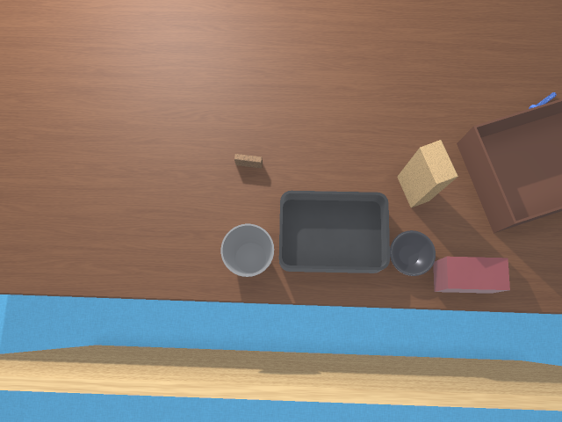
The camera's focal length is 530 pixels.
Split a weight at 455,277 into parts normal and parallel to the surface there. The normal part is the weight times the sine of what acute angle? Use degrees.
Approximately 90 degrees
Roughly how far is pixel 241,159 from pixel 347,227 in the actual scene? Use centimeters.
Approximately 23.9 centimeters
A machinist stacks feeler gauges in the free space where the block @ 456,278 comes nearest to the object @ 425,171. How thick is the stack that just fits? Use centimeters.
Approximately 11.1 centimeters
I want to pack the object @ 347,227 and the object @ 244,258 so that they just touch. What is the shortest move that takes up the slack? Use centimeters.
Approximately 1.5 centimeters
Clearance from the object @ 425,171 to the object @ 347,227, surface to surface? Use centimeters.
Approximately 5.1 centimeters
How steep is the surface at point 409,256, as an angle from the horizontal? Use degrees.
Approximately 0 degrees
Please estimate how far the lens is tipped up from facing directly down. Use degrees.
Approximately 12 degrees
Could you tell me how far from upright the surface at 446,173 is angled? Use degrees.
Approximately 90 degrees
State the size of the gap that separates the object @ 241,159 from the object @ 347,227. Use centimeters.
Approximately 7.7 centimeters
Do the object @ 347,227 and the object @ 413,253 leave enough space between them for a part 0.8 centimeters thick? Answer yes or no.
No
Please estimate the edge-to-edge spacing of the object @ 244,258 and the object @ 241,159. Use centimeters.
Approximately 14.1 centimeters
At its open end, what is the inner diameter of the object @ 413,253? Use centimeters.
Approximately 7.9 centimeters
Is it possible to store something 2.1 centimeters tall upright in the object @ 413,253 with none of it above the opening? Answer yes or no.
Yes
